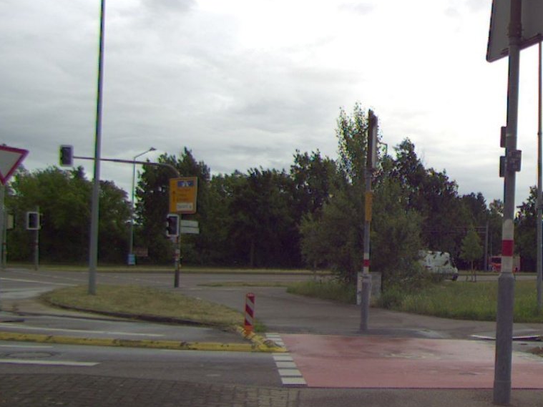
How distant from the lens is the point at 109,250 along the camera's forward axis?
71.1 metres

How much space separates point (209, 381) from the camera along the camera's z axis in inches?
272

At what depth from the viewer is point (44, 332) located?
11232 mm

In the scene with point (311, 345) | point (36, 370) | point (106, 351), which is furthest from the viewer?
point (311, 345)

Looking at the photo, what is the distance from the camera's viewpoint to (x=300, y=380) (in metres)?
7.18

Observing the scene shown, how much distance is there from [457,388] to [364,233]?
16352 millimetres

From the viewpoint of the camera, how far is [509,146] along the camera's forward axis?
6.43m

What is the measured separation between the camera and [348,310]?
17461 millimetres

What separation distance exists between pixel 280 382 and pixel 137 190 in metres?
62.4

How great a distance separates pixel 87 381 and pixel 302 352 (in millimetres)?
3702

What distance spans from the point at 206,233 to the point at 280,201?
9.81 m

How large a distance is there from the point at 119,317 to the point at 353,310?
5386 millimetres

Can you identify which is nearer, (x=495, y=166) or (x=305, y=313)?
(x=495, y=166)

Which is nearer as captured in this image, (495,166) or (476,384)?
(495,166)

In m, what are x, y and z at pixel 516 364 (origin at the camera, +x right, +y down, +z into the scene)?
(3.12, 1.98, 8.55)

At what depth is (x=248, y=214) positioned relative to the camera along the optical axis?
252ft

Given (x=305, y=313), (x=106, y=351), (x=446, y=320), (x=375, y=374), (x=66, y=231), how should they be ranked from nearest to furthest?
(x=375, y=374) < (x=106, y=351) < (x=446, y=320) < (x=305, y=313) < (x=66, y=231)

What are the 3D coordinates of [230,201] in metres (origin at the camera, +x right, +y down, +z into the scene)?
(-4.07, -0.17, 76.95)

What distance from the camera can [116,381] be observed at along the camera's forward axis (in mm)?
6558

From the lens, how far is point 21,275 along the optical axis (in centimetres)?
3241

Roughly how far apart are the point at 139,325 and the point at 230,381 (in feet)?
21.6

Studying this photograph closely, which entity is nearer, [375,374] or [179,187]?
[375,374]

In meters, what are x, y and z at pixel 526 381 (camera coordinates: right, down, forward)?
(2.74, 1.85, 7.19)
